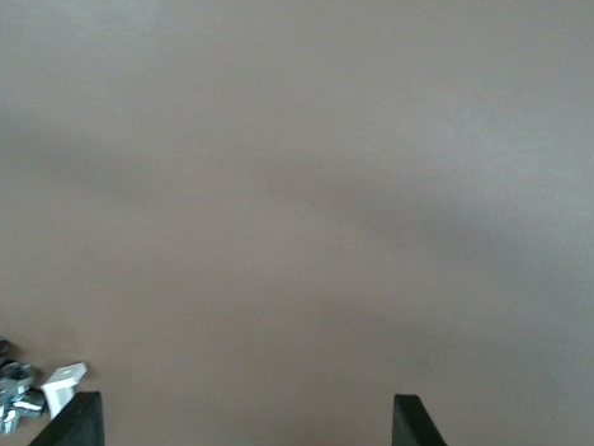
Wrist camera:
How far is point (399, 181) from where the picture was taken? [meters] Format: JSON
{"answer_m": 0.378}
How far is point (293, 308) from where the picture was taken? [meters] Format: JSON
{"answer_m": 0.399}
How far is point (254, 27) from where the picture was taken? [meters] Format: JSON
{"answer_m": 0.343}
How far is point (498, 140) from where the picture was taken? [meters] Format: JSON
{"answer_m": 0.376}
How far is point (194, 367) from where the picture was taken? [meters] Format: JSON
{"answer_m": 0.406}
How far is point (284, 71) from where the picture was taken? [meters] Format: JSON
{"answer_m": 0.352}
